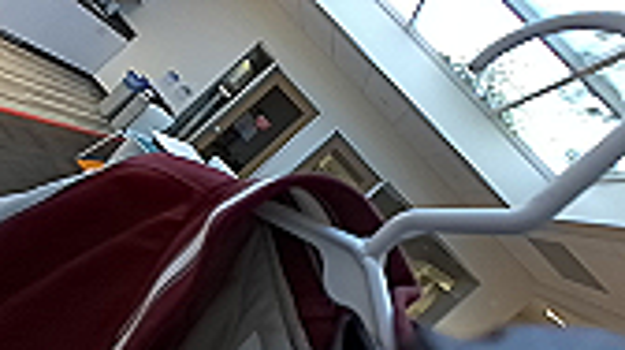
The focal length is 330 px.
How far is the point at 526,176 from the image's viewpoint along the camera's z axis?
325.5 cm

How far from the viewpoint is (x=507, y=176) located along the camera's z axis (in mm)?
3256

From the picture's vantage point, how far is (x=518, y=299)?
3.669 metres

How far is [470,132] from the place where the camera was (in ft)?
10.750

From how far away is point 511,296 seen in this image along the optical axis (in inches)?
144.45

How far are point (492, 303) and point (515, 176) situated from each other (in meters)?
1.447

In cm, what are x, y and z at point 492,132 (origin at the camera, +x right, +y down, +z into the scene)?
(182.4, -51.4, 328.0)

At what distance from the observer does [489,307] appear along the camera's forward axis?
3.662 meters

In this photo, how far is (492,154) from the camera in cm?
326.8

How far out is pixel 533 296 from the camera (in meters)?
3.673

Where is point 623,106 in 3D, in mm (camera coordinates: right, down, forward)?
(2141, -531, 2250)
